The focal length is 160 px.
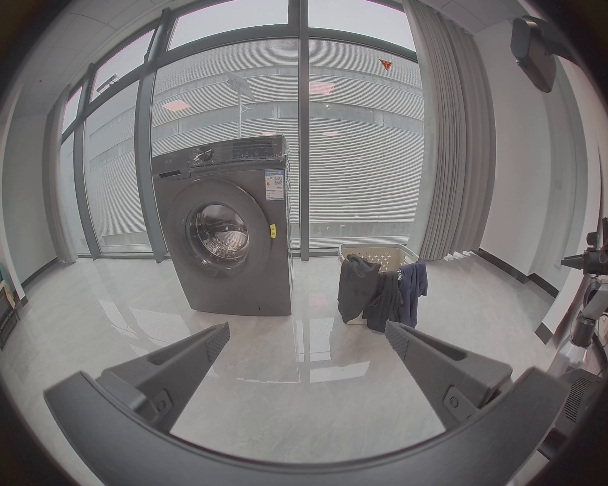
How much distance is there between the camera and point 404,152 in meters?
1.232

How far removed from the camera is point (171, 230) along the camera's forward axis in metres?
0.611

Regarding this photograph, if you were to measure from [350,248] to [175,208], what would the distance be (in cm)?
85.4

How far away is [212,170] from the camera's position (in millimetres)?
533

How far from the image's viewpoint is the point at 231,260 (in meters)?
0.710

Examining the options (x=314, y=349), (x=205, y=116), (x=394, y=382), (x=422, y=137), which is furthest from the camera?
(x=422, y=137)

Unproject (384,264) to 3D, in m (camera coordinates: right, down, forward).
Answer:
(0.470, 0.124, 0.891)

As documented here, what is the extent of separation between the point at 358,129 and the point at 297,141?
521mm

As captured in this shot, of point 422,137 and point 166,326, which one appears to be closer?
point 166,326

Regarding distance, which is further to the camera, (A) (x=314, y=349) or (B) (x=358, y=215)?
(B) (x=358, y=215)

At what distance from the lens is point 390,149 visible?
122.6 cm

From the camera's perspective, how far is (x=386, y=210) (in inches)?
56.77

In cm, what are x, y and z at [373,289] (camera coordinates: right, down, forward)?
(27.7, 18.6, 61.0)

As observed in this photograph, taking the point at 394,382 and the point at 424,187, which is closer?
the point at 394,382

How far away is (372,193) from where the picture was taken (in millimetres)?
1378

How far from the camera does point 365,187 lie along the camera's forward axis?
135.4 cm

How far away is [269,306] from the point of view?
783mm

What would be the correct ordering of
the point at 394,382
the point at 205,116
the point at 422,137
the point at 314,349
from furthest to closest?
the point at 422,137 → the point at 205,116 → the point at 314,349 → the point at 394,382

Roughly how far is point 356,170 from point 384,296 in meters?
1.081

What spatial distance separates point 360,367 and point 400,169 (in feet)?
5.046

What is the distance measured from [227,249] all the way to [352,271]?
54.8 centimetres

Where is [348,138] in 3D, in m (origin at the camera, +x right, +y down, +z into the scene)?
(0.366, -0.860, 1.191)

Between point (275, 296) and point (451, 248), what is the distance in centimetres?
175.0
